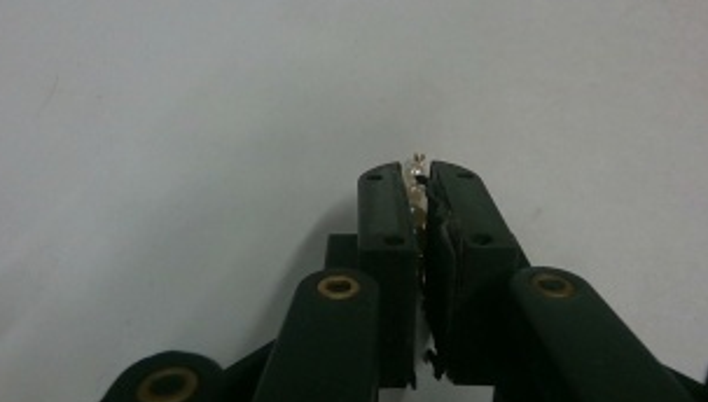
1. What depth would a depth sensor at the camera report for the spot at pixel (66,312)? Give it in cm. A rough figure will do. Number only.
11
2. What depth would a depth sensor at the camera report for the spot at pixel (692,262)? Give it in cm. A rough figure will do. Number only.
11
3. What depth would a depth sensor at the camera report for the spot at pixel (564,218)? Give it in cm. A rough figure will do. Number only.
12
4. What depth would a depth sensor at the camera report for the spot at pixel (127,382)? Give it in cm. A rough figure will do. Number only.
6
